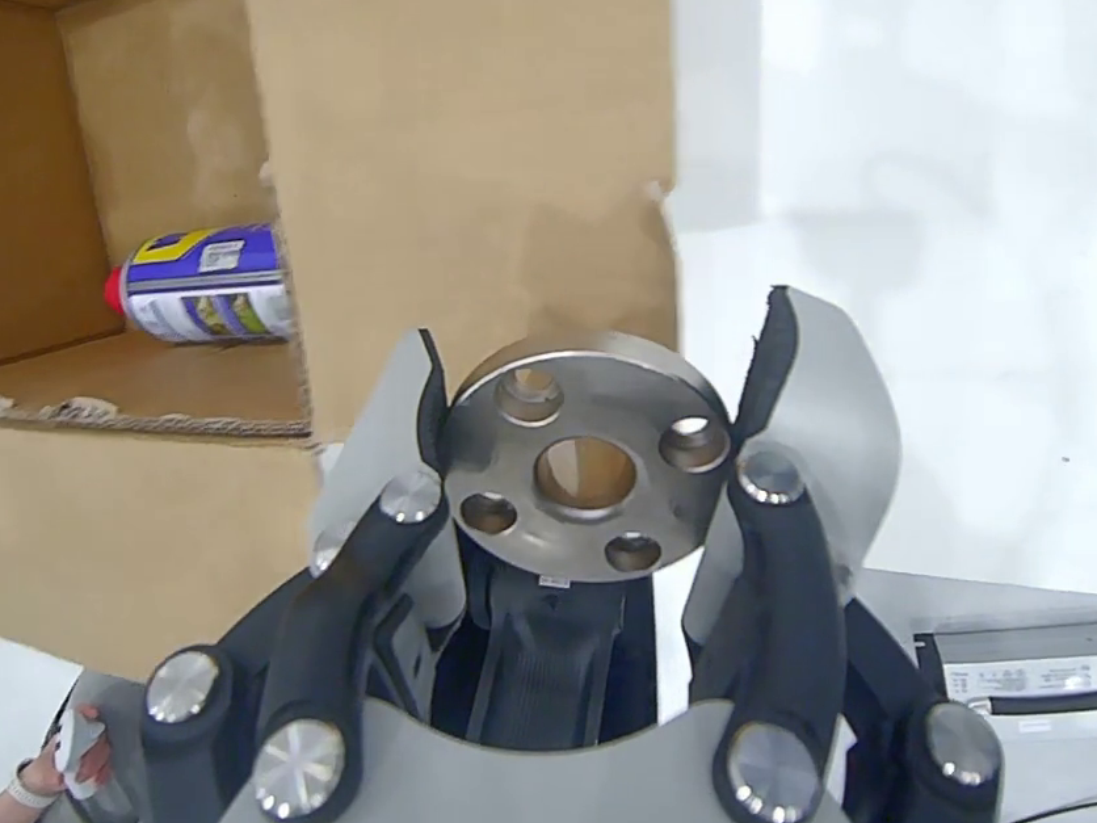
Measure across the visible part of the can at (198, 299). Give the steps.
True size ~ 6.0 cm
Endpoints: (192, 232), (203, 341)
Size in pixels = sqrt((203 - 192)**2 + (341 - 232)**2) = 110 px
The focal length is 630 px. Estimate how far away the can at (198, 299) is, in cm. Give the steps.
Distance from the camera = focal length * true size / size in pixels = 630 * 6.0 / 110 = 34.4 cm
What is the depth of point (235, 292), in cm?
31.8
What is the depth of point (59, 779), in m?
0.723
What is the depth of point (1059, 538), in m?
0.292
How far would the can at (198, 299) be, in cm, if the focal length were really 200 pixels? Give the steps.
Distance from the camera = focal length * true size / size in pixels = 200 * 6.0 / 110 = 10.9 cm
